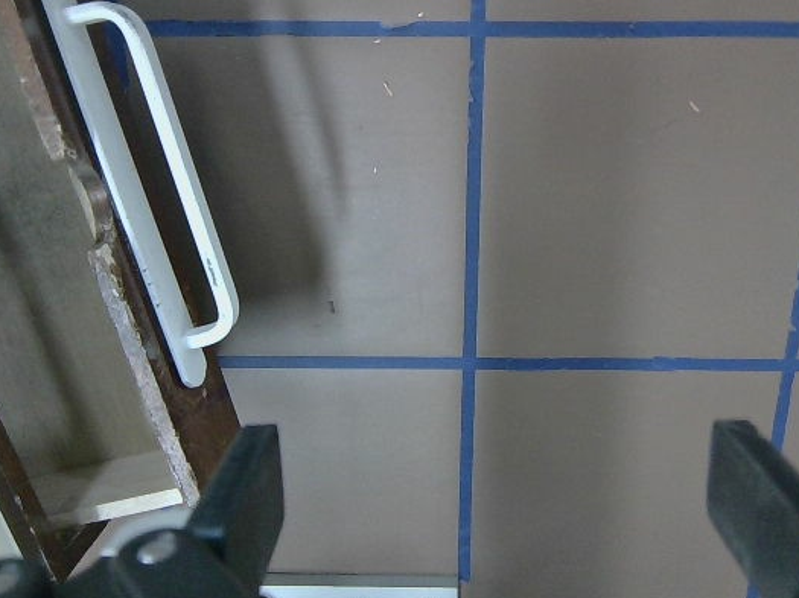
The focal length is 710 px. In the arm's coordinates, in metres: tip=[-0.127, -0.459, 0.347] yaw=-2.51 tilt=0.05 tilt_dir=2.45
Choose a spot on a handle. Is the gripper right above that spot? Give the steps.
Handle: pixel (70, 17)
Where the gripper would land: (464, 194)
Offset right in the picture ≈ -0.175 m
Offset up in the picture ≈ 0.107 m
Picture right, in the arm's axes = (cos(yaw), sin(yaw)) = (cos(-2.51), sin(-2.51)) = (-0.807, -0.590)
Picture up, in the arm's axes = (-sin(yaw), cos(yaw)) = (0.590, -0.807)
Move = offset right × picture right + offset up × picture up = -0.175 × (-0.807, -0.590) + 0.107 × (0.590, -0.807) = (0.204, 0.017) m
New position = tip + move = (-0.127, -0.459) + (0.204, 0.017) = (0.077, -0.442) m
Distance to move = √(0.204² + 0.017²) = 0.205 m
Lined up (within 0.02 m)? 0.205 ≥ 0.02, so no
